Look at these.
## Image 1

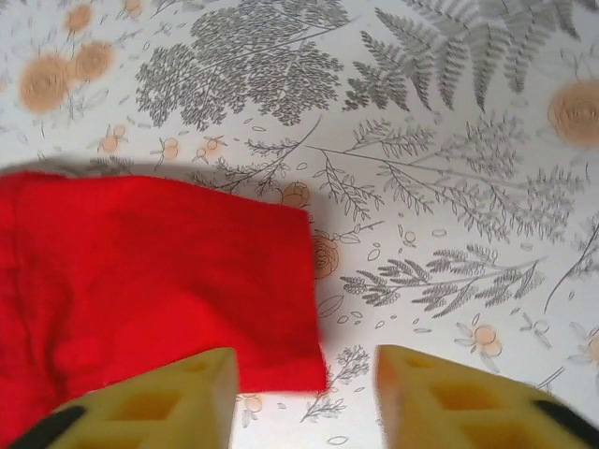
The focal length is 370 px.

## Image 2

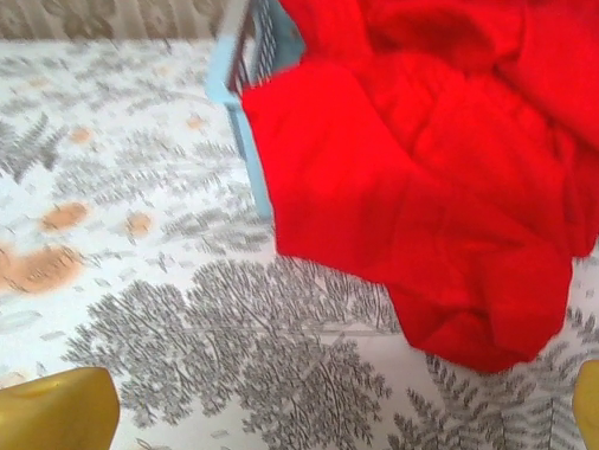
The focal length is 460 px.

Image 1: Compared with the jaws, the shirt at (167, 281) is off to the left.
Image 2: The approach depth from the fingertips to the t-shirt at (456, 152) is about 111 mm.
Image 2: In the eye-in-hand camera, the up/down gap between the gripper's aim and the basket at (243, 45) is 47 mm up.
